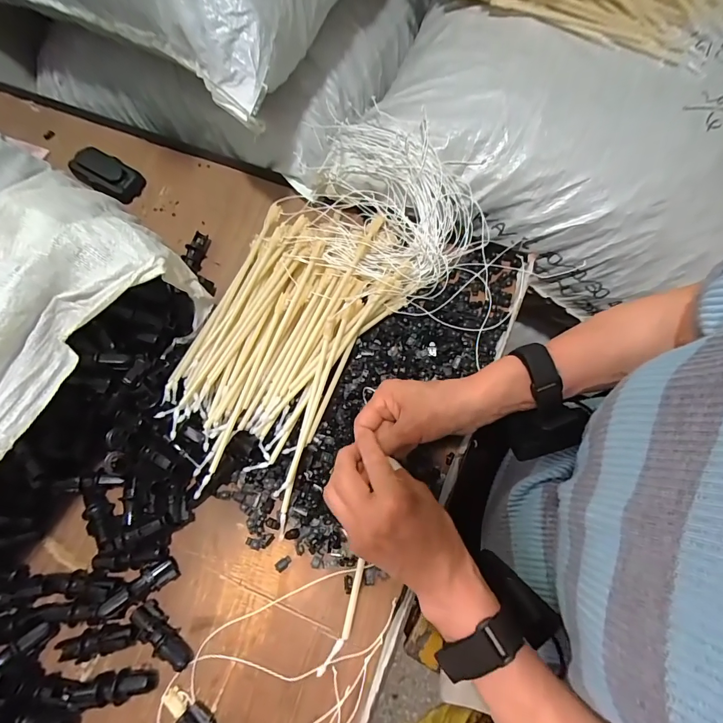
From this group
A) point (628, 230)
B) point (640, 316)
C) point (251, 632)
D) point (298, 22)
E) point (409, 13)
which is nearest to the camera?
point (640, 316)

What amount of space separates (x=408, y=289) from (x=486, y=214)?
151 millimetres

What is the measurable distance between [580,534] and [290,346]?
312 mm

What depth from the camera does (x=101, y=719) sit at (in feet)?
1.142

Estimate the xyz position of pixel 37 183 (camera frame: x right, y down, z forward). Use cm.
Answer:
(-31.6, -17.3, 38.8)

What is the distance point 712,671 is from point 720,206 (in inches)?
22.29

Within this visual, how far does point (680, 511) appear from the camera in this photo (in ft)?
0.633

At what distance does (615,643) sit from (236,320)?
409 millimetres

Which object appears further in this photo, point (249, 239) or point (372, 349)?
point (249, 239)

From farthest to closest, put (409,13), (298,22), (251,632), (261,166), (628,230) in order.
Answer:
(409,13) → (261,166) → (628,230) → (298,22) → (251,632)

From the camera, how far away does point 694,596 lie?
17.5 centimetres

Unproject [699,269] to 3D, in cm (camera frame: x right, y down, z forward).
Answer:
(44.6, -12.2, 52.5)

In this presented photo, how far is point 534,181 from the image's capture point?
1.548 feet

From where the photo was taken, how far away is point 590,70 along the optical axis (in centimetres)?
49.9

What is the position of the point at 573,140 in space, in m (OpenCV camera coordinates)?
(0.251, -0.261, 0.471)

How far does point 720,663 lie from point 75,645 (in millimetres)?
469

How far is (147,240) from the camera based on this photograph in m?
0.375

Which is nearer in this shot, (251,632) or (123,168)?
(251,632)

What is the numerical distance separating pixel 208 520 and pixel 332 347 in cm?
21.9

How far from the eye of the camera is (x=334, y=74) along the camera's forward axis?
571 millimetres

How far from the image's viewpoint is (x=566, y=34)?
1.657 feet

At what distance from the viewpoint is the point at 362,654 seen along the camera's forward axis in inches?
13.83

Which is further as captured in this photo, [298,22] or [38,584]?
[298,22]
